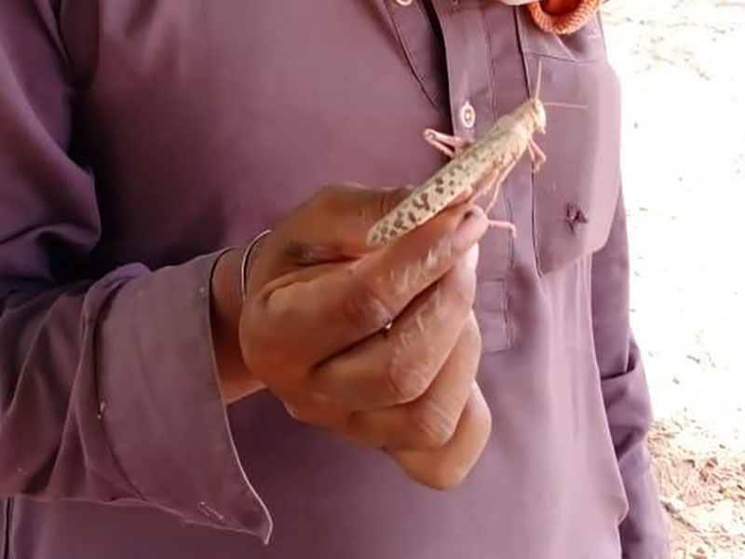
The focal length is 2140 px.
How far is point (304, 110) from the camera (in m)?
0.901
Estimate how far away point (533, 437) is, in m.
0.985
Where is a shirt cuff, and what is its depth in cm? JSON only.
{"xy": [172, 402], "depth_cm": 84.2}
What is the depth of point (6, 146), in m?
0.865
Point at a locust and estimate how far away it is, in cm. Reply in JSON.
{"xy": [469, 170], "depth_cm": 81.2}
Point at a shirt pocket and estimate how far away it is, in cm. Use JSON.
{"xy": [574, 142], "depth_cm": 99.6}
